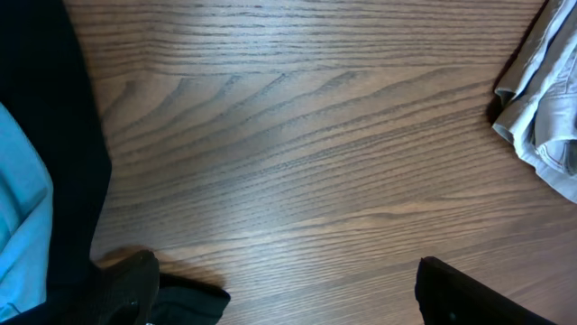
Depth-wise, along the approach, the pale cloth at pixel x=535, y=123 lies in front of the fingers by 18.6 cm.
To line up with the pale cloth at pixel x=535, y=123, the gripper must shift right.
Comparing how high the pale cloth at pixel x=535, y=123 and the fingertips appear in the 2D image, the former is higher.
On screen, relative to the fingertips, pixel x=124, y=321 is lower.
